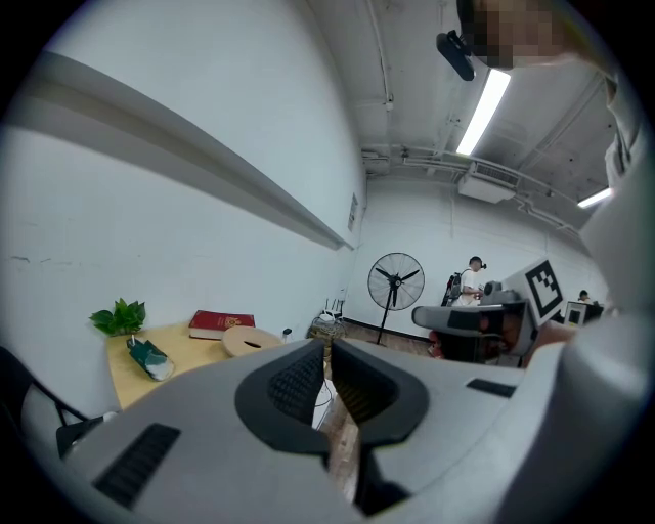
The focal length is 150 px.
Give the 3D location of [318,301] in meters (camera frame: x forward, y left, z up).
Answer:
(2.185, 0.124, -0.572)

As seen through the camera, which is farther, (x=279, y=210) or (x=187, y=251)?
(x=279, y=210)

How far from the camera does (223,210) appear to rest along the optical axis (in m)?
0.669

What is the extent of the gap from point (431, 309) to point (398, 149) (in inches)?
117.65

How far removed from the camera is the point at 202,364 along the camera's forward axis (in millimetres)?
367

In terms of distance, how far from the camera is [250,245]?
0.886 m

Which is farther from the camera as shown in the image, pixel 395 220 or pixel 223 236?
pixel 395 220

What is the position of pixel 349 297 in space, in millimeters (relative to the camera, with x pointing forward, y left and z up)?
(3142, -460, -737)

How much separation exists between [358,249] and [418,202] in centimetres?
163.9

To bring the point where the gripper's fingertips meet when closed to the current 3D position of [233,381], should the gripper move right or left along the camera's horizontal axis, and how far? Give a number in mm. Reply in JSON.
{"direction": "left", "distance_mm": 52}

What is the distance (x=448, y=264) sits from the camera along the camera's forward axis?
260.1 cm

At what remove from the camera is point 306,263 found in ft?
5.361

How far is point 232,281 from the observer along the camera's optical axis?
80.6cm

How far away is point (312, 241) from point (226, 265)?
103.6 cm

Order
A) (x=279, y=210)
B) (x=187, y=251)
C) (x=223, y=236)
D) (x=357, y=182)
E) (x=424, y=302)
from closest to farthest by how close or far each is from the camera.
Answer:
(x=187, y=251)
(x=223, y=236)
(x=279, y=210)
(x=357, y=182)
(x=424, y=302)

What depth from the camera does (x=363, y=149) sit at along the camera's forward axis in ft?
7.700

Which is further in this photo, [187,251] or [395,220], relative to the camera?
[395,220]

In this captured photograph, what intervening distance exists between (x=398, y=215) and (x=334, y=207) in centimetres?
199.8

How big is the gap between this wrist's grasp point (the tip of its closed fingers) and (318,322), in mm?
2089

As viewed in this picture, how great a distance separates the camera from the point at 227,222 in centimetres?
70.8

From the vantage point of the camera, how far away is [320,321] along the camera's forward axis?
2051mm

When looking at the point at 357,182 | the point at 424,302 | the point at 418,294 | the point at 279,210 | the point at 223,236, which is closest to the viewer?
the point at 223,236

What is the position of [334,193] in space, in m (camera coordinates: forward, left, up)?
(1.545, -0.071, 0.718)

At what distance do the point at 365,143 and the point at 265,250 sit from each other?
2.455 m

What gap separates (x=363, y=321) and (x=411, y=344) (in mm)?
1046

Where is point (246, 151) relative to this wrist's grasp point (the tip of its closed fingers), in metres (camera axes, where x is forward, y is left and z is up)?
(0.420, 0.353, 0.522)

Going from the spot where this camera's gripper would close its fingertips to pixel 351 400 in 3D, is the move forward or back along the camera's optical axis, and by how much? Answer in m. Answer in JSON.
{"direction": "back", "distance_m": 0.032}
